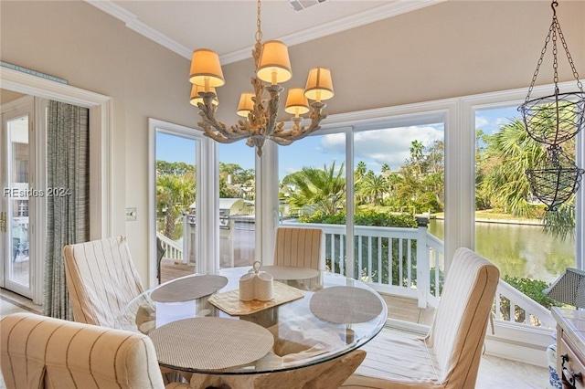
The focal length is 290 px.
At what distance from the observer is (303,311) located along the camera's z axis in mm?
1526

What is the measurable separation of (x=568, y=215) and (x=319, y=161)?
2130mm

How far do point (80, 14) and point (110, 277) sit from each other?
220cm

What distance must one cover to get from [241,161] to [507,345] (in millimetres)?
3256

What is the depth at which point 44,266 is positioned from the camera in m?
3.09

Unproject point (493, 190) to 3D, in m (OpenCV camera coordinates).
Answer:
(1.69, -0.03, 2.41)

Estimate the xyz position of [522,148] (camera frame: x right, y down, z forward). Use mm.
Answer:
(1871, -376, 2338)

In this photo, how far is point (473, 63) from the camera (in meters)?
2.39

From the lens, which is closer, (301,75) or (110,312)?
(110,312)

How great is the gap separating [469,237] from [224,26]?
307cm

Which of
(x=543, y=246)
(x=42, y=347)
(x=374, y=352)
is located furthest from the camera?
(x=543, y=246)

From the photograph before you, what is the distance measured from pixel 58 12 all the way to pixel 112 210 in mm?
1631

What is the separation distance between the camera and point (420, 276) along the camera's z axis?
3.24 metres

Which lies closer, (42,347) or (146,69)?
(42,347)

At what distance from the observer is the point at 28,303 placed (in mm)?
3436

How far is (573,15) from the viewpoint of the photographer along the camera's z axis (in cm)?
210

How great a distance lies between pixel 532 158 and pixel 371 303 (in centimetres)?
185

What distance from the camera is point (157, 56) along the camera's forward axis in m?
3.16

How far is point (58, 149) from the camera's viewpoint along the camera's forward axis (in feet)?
9.97

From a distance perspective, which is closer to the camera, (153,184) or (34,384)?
(34,384)

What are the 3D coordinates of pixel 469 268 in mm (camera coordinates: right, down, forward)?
(853, 359, 1386)

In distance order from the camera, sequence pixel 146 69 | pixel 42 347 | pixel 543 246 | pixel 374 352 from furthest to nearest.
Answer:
pixel 146 69
pixel 543 246
pixel 374 352
pixel 42 347

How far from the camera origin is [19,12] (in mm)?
2051
